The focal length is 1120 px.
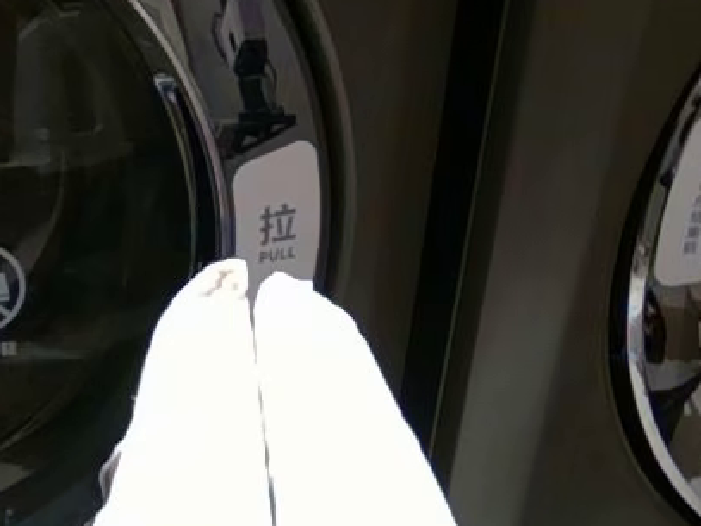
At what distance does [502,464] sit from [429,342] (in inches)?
3.77

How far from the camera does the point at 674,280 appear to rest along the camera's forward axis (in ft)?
2.32

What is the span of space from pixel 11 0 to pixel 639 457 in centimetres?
49.2

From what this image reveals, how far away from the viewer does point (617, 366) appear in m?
0.73

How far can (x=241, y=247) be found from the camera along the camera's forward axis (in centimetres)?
62.5

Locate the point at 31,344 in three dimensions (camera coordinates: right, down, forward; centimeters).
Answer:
(-18.0, 4.4, 61.6)

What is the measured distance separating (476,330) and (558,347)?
5.0cm

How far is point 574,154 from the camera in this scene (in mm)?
668

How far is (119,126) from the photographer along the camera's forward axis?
1.900 ft

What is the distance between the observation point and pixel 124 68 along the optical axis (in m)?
0.57

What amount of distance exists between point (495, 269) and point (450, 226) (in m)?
0.05

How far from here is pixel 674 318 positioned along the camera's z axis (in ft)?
2.36

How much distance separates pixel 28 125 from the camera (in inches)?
22.14

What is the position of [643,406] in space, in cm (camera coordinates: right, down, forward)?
(17.9, 9.1, 74.6)

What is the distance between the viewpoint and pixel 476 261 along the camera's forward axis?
71.9 centimetres

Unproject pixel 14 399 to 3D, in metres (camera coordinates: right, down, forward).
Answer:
(-0.195, 0.078, 0.630)
